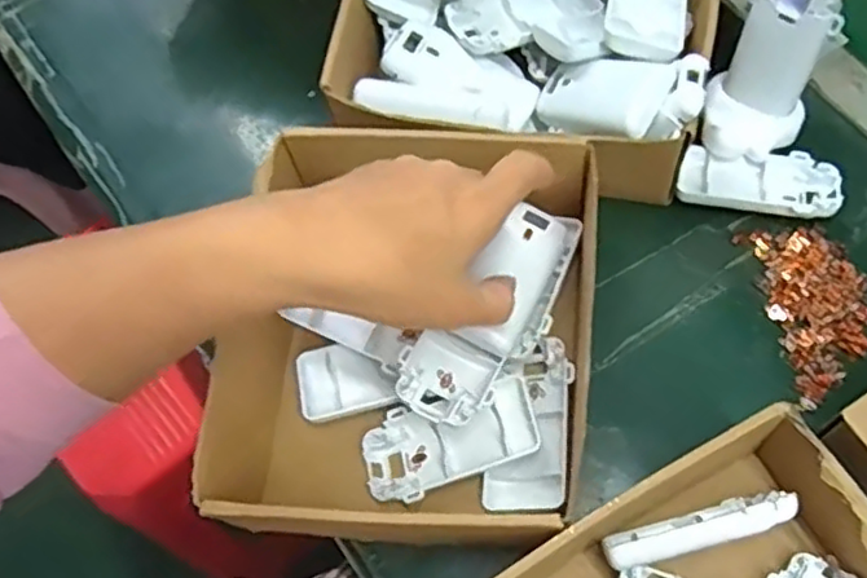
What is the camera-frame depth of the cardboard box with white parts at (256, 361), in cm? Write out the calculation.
Edge pixels: (394, 130), (394, 543)
Physical size across the view ≈ 22.1 cm
Apparent size = 543 − 130 = 413 px
Focal length ≈ 780 px
Distance = focal length × physical size / apparent size = 780 × 22.1 / 413 = 41.7 cm
